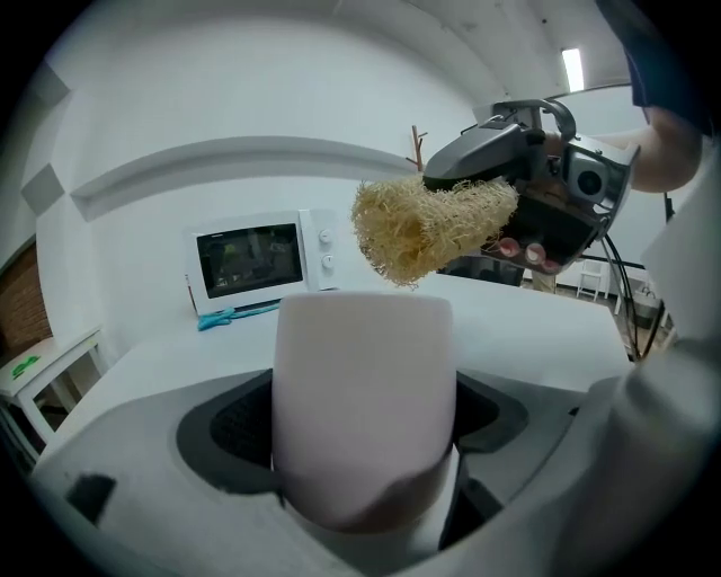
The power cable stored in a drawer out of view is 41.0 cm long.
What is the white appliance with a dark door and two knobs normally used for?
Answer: Heating food
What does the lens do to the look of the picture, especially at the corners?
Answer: It gives a wide fisheye view with curved lines and dark corners.
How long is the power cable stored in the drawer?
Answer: The power cable is 41.0 cm long.
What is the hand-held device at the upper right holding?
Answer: It is holding a tan, fibrous loofah.
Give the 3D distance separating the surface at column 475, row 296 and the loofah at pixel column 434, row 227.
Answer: 39.7cm
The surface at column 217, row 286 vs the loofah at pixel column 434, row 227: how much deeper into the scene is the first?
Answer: 29.8cm
